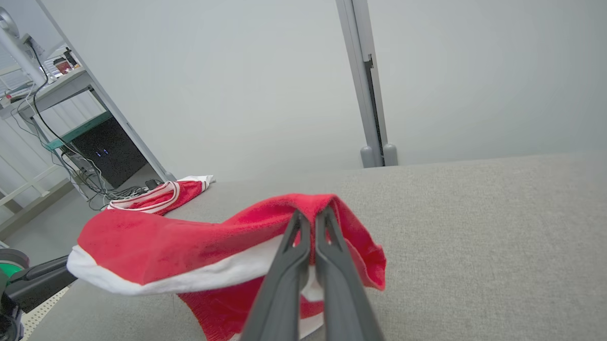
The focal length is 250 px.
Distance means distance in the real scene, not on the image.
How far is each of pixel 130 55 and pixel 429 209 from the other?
1.06m

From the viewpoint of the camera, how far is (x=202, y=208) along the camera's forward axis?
0.57 meters

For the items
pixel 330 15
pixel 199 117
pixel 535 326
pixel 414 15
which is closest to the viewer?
pixel 535 326

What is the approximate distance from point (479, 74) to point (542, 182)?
38.0 cm

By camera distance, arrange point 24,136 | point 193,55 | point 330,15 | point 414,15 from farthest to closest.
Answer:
point 24,136, point 193,55, point 330,15, point 414,15

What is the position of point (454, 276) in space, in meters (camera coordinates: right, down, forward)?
(0.162, 0.114, 0.259)

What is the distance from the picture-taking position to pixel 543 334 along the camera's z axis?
19.3cm

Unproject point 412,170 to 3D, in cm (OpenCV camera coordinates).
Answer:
(19.5, 0.0, 45.2)

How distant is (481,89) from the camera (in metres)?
0.62

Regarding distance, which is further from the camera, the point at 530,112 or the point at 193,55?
the point at 193,55

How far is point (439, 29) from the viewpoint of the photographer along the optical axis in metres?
0.58

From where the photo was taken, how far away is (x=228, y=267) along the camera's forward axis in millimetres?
129

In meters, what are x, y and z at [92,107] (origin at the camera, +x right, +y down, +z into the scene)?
(-1.718, -0.510, 2.074)

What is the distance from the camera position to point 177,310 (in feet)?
1.11

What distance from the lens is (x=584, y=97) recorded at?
1.820 feet

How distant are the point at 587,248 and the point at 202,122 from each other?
41.59 inches

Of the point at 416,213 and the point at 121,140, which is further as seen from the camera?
the point at 121,140

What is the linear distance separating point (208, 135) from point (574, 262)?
105.7cm

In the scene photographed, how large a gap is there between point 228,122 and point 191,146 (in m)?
0.26

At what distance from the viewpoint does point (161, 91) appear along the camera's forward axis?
3.174 ft

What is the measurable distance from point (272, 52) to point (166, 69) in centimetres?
41.5

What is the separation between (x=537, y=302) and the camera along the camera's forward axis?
21.4 cm

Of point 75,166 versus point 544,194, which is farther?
point 75,166
